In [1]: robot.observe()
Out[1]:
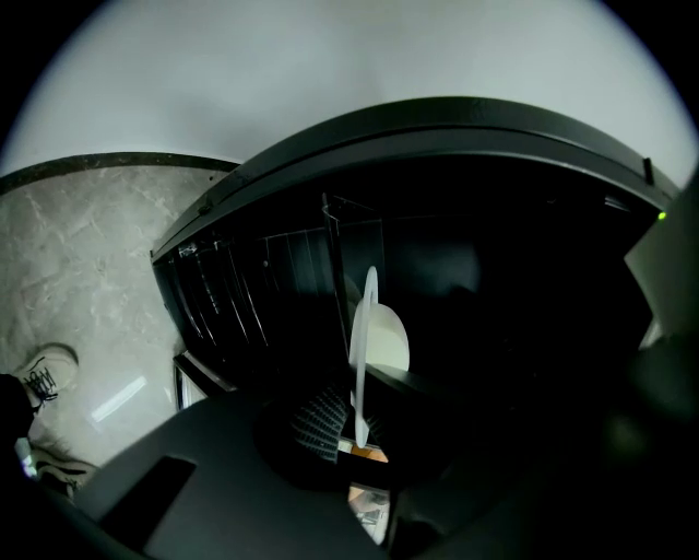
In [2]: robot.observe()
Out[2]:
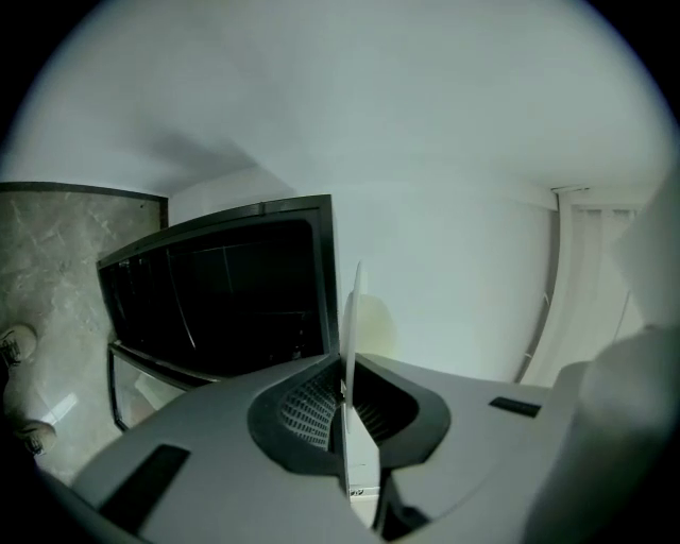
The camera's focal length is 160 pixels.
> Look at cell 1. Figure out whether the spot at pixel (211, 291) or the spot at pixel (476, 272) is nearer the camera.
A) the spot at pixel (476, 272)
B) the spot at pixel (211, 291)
A)
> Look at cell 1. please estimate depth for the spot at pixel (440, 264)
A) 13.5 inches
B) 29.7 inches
A)
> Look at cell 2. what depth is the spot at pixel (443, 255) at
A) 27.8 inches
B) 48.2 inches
A)
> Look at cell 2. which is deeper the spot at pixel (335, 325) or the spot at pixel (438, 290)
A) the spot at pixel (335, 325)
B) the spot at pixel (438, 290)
B)
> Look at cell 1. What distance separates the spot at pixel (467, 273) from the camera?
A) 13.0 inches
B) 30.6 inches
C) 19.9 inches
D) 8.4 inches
A)
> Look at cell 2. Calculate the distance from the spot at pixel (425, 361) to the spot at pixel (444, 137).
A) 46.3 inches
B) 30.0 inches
A)
